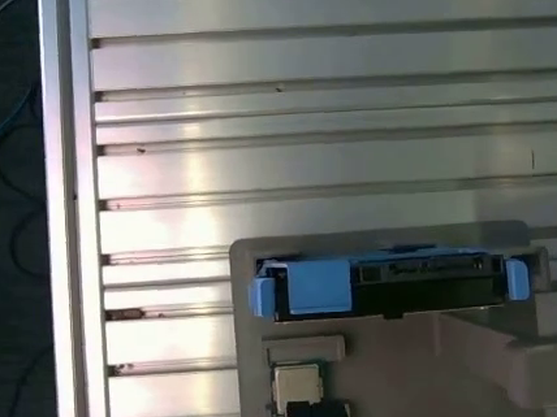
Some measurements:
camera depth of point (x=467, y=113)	0.39 metres.
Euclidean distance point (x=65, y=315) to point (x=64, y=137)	0.13 metres.
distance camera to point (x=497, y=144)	0.38 metres.
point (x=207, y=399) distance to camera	0.37 metres.
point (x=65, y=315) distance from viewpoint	0.37 metres.
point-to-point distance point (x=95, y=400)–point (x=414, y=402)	0.23 metres.
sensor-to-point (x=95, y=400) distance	0.36 metres.
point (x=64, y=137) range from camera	0.38 metres.
